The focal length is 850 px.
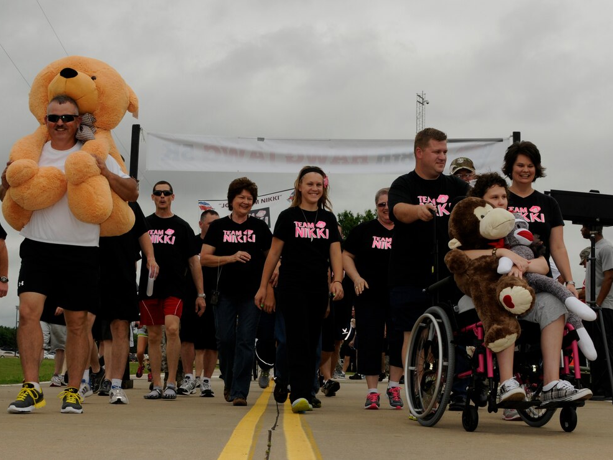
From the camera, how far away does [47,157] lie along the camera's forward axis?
6822 millimetres

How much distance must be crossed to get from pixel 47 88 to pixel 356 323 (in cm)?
378

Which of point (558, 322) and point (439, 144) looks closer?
point (558, 322)

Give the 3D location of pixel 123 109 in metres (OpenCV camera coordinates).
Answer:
(-1.54, -1.01, 7.18)

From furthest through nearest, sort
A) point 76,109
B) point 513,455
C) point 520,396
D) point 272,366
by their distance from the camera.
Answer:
point 272,366
point 76,109
point 520,396
point 513,455

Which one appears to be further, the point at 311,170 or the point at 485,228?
the point at 311,170

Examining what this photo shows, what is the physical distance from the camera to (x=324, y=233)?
302 inches

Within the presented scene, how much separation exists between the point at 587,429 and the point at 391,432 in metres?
1.52

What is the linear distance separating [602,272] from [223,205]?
7.46 meters

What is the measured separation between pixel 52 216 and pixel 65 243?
0.24 metres

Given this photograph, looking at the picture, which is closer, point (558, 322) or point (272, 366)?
point (558, 322)

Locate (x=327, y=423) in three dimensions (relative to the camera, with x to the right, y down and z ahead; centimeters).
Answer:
(15, 139, 612)

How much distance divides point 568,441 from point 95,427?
9.56 feet

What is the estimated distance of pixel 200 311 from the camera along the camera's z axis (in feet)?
31.1

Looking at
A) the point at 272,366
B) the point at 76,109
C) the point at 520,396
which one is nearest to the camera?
the point at 520,396

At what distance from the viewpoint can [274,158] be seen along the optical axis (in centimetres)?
1335

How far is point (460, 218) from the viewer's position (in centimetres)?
580

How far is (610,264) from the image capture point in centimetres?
1059

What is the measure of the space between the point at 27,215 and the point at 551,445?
4228 millimetres

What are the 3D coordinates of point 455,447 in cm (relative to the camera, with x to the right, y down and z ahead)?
(81, 119, 465)

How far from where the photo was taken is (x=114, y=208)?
689 centimetres

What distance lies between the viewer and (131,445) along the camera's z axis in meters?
4.47

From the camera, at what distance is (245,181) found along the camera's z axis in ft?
29.9
